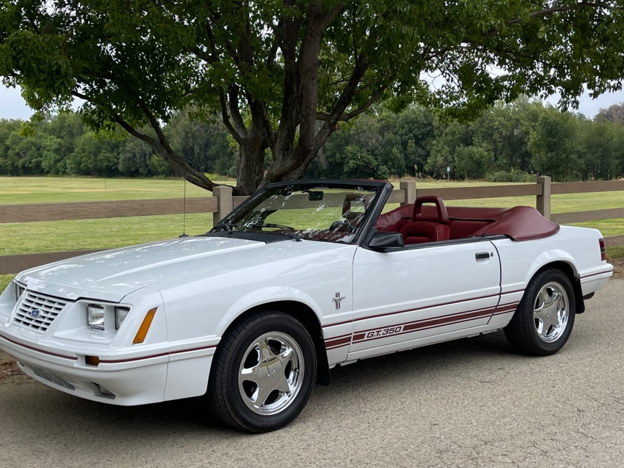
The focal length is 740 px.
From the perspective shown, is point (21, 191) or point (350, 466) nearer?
point (350, 466)

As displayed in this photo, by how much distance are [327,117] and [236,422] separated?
937 cm

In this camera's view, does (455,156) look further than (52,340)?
Yes

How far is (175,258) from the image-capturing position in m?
4.87

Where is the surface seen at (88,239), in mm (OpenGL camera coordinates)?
(-9099, -243, -29993)

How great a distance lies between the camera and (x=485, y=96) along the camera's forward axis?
14.0m

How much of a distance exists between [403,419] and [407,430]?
204 millimetres

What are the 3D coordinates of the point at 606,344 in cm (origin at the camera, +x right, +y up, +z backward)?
(276, -104, -687)

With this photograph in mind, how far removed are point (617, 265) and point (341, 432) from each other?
923cm

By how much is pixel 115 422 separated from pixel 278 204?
2132 mm

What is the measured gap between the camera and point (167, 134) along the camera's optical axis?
126ft

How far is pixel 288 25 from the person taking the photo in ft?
38.1

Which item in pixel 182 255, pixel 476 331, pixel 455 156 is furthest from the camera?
pixel 455 156

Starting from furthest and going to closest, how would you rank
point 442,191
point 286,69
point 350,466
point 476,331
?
point 286,69 → point 442,191 → point 476,331 → point 350,466

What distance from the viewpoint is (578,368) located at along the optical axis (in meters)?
6.06

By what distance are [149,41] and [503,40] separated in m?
5.90

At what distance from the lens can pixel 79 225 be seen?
4062cm

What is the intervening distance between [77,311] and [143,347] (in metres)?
0.52

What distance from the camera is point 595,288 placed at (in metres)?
6.96

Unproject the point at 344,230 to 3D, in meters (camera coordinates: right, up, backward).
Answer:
(0.24, 0.02, -5.39)

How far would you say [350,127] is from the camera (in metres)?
16.9

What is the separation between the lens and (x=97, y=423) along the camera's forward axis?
4.81 meters

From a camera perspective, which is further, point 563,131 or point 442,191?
point 563,131
